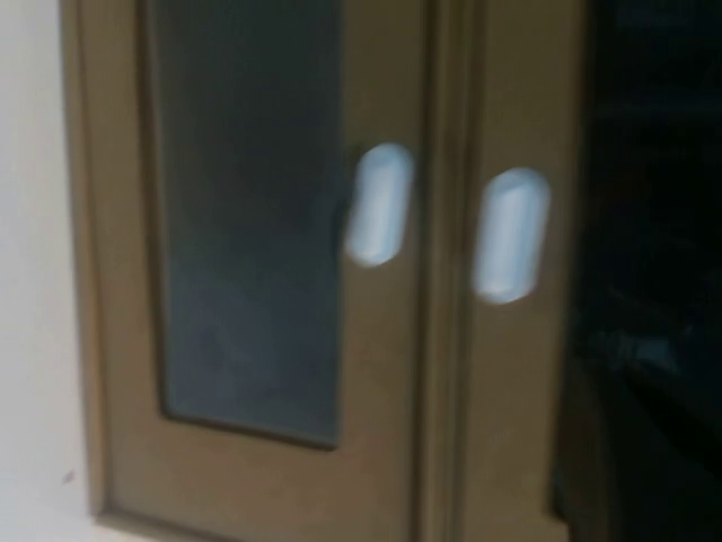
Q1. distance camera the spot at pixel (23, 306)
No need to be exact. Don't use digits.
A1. Twenty-four centimetres

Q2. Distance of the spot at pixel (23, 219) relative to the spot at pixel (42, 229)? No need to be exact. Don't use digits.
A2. One centimetre

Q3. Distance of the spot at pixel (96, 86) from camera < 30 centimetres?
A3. Yep

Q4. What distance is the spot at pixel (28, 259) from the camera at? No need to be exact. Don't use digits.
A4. Twenty-four centimetres

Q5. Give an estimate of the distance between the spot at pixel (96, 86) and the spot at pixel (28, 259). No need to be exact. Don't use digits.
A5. Seven centimetres

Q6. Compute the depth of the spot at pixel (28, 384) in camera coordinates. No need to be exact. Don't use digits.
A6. Twenty-five centimetres

